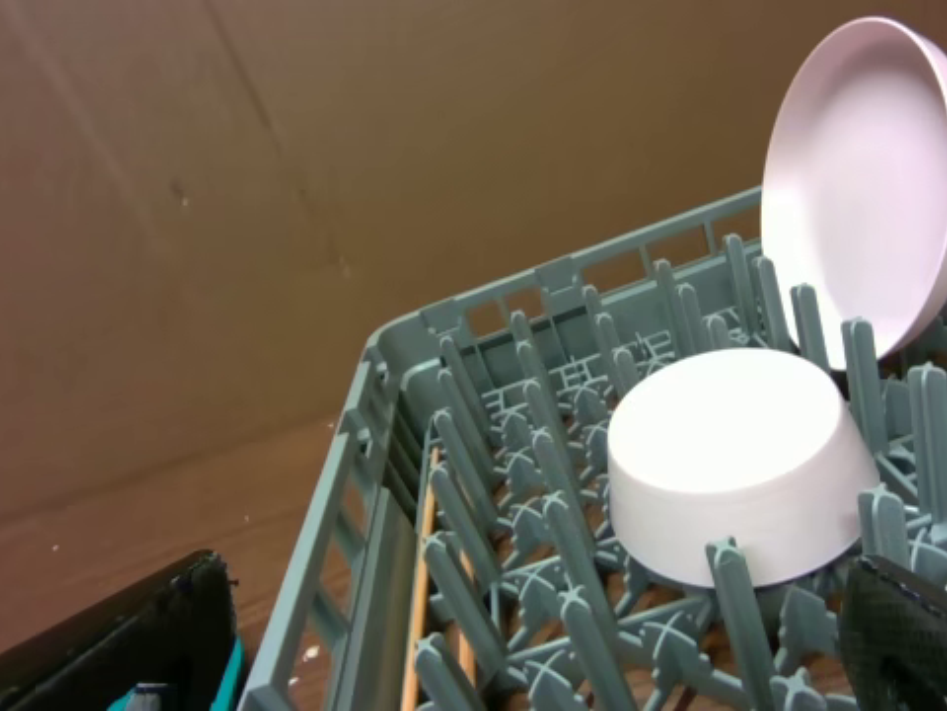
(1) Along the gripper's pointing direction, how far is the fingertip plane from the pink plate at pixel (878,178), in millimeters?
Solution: 292 millimeters
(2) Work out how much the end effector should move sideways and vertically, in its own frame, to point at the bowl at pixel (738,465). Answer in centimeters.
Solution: Right: 7.7 centimeters and down: 6.9 centimeters
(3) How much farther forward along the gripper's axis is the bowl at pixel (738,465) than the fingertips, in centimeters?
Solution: 13.3 centimeters
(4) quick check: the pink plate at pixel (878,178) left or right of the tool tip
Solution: Right
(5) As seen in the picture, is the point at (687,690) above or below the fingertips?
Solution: Below
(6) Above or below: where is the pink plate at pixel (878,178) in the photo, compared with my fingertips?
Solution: Above
